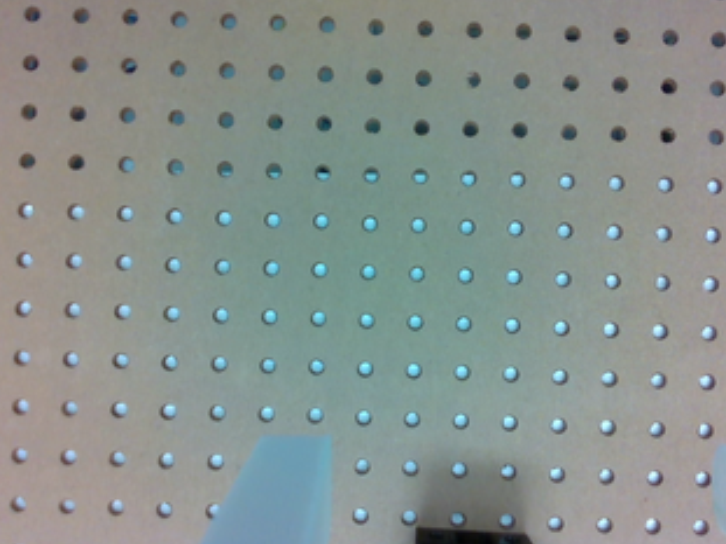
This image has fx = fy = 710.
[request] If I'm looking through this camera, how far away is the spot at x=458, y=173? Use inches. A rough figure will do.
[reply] Close to 15in.
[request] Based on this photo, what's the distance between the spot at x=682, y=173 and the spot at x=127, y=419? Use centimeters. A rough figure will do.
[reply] roughly 31cm
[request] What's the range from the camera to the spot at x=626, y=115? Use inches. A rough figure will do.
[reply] Looks like 15in.
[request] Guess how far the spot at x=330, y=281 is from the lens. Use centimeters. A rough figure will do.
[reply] 37cm, roughly.
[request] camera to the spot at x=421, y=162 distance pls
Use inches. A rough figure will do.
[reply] It's roughly 15in from the lens.
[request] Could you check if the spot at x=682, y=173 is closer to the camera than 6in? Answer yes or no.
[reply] No.
